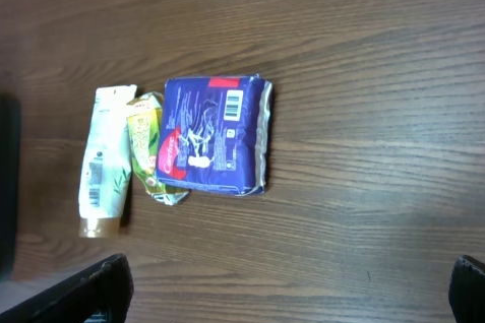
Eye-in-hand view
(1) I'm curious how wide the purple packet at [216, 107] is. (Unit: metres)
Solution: 0.126m.
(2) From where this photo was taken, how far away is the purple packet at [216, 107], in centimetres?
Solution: 36.0cm.
